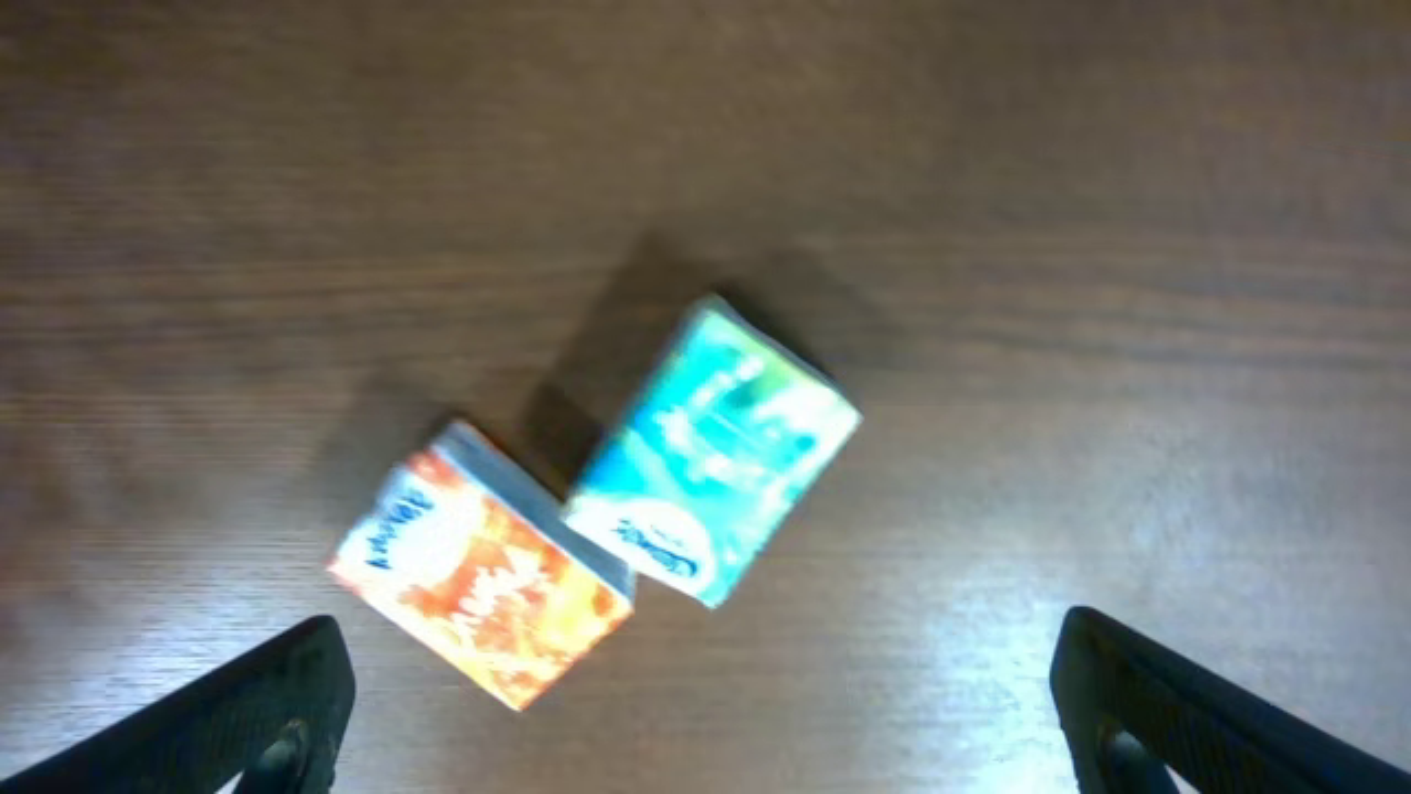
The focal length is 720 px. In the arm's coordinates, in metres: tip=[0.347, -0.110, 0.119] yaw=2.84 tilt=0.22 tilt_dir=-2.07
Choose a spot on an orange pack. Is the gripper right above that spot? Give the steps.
Orange pack: pixel (464, 559)
Spot straight below the gripper: (687, 434)
Error right in the picture ≈ -0.062 m
Error up in the picture ≈ -0.036 m
Picture right, in the arm's axes = (cos(yaw), sin(yaw)) = (cos(2.84), sin(2.84)) = (-0.955, 0.297)
Picture up, in the arm's axes = (-sin(yaw), cos(yaw)) = (-0.297, -0.955)
Move = error right × picture right + error up × picture up = -0.062 × (-0.955, 0.297) + (-0.036) × (-0.297, -0.955) = (0.070, 0.016) m
New position = tip + move = (0.347, -0.110) + (0.070, 0.016) = (0.417, -0.094) m
Length of the move = √(0.070² + 0.016²) = 0.072 m
Lined up (within 0.02 m)? 0.072 ≥ 0.02, so no
